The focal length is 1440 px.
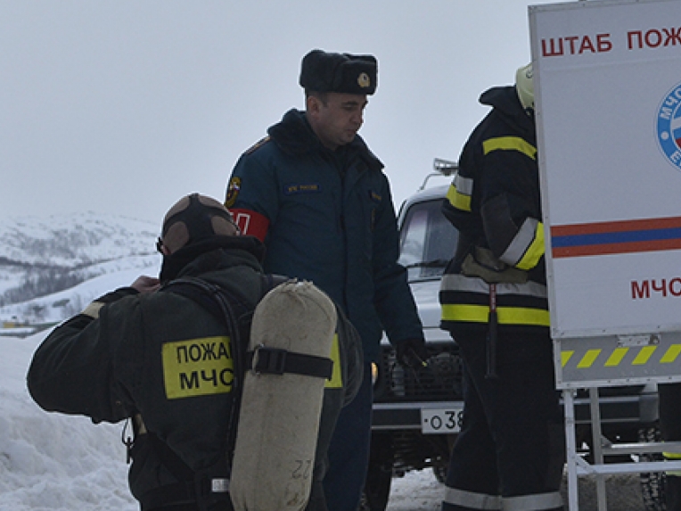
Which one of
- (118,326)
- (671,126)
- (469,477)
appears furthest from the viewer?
(469,477)

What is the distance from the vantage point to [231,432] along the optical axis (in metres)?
3.88

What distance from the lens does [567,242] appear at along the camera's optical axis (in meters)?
5.23

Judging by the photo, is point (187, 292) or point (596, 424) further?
point (596, 424)

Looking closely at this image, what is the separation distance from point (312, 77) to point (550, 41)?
110cm

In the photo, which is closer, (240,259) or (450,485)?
(240,259)

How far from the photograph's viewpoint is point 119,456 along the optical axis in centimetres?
1157

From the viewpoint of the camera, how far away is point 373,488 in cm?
896

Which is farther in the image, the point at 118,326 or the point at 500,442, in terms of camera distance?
the point at 500,442

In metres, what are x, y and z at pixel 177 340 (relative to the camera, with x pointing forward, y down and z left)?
(3.87, 0.23, 0.44)

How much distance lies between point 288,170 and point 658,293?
1.63m

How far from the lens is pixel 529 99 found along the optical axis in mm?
5770

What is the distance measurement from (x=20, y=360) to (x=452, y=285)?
10703mm

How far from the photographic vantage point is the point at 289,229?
595cm

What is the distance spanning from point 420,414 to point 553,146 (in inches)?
130

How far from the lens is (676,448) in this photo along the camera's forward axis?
5.52m

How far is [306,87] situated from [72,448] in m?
5.84

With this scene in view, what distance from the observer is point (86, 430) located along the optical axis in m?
11.5

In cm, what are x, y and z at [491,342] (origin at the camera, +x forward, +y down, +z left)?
(575, 34, -60)

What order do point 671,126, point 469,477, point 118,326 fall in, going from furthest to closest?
point 469,477 > point 671,126 > point 118,326

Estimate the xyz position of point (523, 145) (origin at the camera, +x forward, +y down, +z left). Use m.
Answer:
(5.73, -0.44, -0.73)

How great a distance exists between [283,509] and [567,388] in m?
1.77

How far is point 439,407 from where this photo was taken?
8174mm
